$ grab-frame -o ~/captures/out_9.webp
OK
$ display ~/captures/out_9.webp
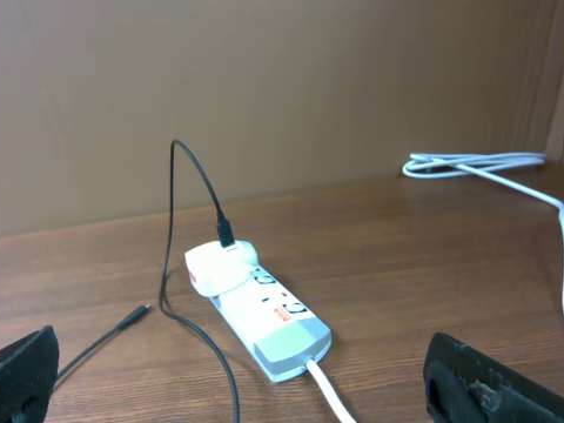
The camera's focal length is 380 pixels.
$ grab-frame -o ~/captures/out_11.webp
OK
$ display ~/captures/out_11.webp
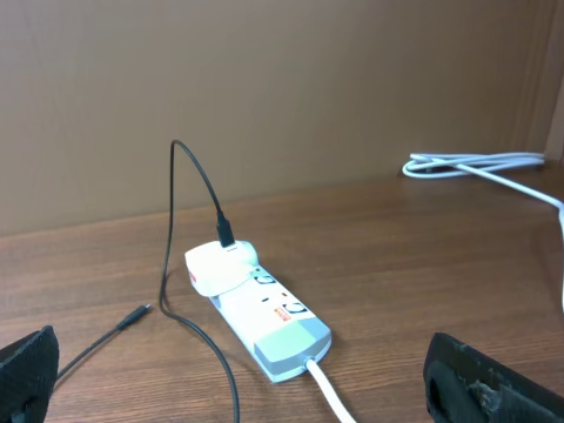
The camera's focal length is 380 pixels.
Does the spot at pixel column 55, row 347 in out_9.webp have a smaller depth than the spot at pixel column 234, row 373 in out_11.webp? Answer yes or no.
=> Yes
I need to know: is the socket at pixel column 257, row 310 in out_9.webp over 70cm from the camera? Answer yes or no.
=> No
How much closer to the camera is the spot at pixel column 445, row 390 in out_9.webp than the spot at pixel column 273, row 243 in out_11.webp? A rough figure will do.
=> 41cm
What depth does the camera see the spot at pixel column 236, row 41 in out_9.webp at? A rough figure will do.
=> 54cm
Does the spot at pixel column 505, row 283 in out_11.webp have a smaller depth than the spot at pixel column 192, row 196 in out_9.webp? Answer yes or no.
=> Yes
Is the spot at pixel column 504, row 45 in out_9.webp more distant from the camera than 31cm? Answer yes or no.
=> Yes
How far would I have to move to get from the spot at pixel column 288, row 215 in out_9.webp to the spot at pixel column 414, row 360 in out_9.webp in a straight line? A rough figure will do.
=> 29cm
